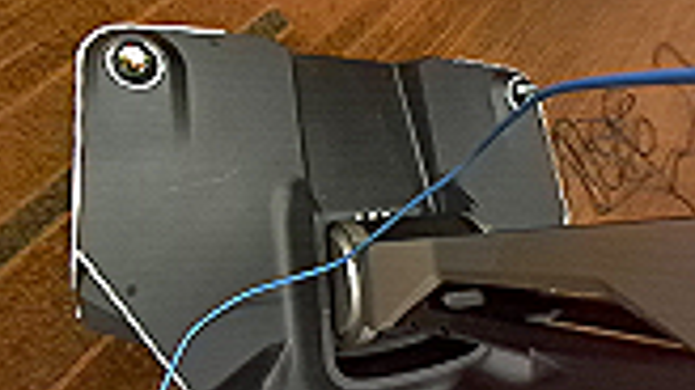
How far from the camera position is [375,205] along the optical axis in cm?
50.1

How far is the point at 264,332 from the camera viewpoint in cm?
38.1

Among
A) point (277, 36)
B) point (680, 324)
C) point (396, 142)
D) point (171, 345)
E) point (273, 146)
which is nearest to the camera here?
point (680, 324)

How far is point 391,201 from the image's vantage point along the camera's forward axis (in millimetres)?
516

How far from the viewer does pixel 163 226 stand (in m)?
0.38

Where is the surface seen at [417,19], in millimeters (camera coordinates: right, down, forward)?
(168, -424, 926)

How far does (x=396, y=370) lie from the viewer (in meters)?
0.41

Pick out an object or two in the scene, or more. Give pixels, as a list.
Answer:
- thin blue cable (438, 184)

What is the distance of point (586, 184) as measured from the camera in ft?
3.49

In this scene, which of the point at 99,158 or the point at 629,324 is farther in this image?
the point at 99,158

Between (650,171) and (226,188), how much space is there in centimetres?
132.9

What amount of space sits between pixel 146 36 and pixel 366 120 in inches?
10.99

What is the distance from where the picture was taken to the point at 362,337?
14.44 inches

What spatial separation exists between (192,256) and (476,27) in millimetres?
928

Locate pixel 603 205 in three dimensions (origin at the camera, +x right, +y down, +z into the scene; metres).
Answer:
(0.717, 0.030, 1.074)

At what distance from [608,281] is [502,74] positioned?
51.2 centimetres

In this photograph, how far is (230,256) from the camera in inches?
15.43

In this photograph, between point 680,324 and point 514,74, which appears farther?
point 514,74
